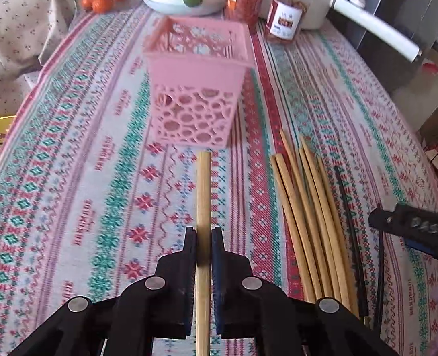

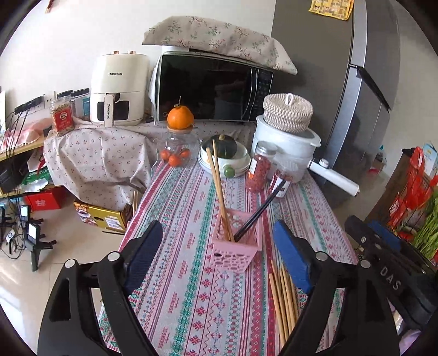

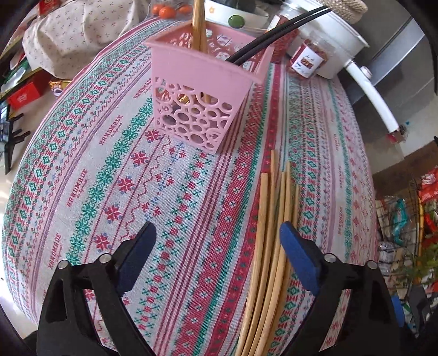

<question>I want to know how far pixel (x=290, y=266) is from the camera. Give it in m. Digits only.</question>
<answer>0.141</answer>
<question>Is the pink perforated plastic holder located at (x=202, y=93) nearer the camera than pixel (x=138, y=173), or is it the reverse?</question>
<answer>pink perforated plastic holder located at (x=202, y=93)</answer>
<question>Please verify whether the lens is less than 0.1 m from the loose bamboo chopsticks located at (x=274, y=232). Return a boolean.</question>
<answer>false</answer>
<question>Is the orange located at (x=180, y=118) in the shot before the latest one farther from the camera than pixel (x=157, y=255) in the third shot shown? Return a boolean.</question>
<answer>true</answer>
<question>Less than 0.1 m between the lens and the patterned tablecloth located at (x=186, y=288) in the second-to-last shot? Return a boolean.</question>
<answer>false</answer>
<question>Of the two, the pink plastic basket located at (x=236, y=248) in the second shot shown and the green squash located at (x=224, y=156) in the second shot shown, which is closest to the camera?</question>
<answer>pink plastic basket</answer>
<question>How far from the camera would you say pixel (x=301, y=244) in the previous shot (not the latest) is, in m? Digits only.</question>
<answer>0.085</answer>
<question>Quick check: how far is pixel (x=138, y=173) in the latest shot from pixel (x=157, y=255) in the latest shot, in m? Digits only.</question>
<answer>0.074</answer>
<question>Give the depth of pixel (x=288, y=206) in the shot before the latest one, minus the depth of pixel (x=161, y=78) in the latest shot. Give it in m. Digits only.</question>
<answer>0.370</answer>
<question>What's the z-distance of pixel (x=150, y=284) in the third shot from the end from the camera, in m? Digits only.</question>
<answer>0.071</answer>
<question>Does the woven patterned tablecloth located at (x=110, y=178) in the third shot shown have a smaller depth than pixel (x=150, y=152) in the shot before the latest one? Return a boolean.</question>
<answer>true</answer>
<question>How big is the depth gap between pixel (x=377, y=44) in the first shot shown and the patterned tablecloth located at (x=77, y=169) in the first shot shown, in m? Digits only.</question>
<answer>0.337</answer>
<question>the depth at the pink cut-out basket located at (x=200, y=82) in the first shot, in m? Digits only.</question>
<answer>0.168</answer>
